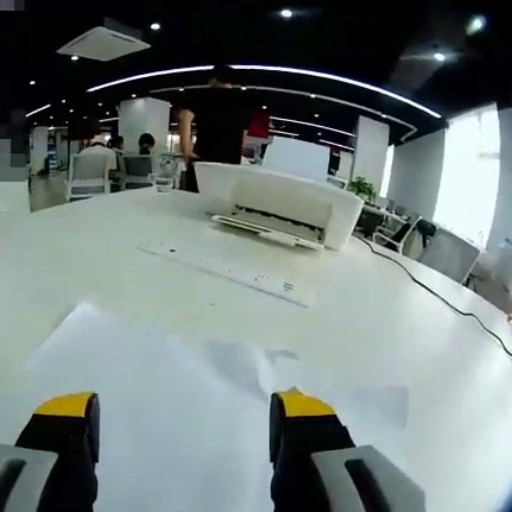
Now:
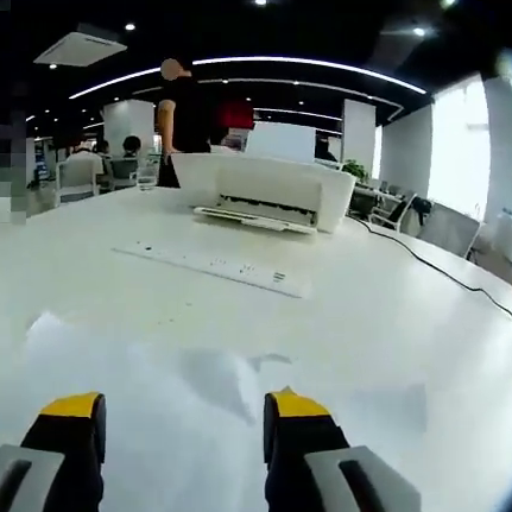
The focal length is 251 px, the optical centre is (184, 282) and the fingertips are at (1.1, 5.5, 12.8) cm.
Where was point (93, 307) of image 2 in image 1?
[125, 301]
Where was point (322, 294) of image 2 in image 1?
[326, 305]
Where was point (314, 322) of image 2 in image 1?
[317, 328]
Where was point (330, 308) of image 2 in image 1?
[332, 318]
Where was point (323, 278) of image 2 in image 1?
[328, 291]
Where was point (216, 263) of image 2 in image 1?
[234, 270]
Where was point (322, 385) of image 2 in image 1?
[324, 386]
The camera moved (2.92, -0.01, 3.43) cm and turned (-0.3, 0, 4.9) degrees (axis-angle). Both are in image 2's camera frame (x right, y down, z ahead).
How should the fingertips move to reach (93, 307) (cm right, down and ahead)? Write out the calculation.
In image 1: (125, 301)
Lens distortion: too large to triangulate
Estimated depth ≈ 25.2 cm
Right of the camera ≈ -9.6 cm
Down from the camera ≈ 2.6 cm
From the fingertips = (right, down, depth) - fingertips = (-9.6, 2.6, 25.2) - (1.1, 5.5, 12.8) = (-10.7, -2.9, 12.4) cm
Between the fingers? no
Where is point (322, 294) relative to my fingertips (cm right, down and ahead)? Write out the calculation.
In image 1: (326, 305)
Lens distortion: too large to triangulate
Estimated depth ≈ 27.0 cm
Right of the camera ≈ 16.8 cm
Down from the camera ≈ 1.4 cm
From the fingertips = (right, down, depth) - fingertips = (16.8, 1.4, 27.0) - (1.1, 5.5, 12.8) = (15.7, -4.1, 14.2) cm
Between the fingers? no
